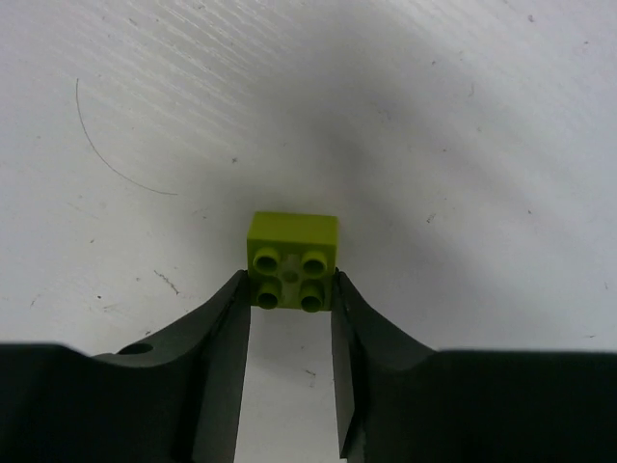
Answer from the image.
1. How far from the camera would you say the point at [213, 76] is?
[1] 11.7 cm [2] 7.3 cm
1
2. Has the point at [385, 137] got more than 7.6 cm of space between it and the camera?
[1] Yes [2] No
1
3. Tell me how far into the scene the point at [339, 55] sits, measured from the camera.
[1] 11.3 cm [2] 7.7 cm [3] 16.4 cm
1
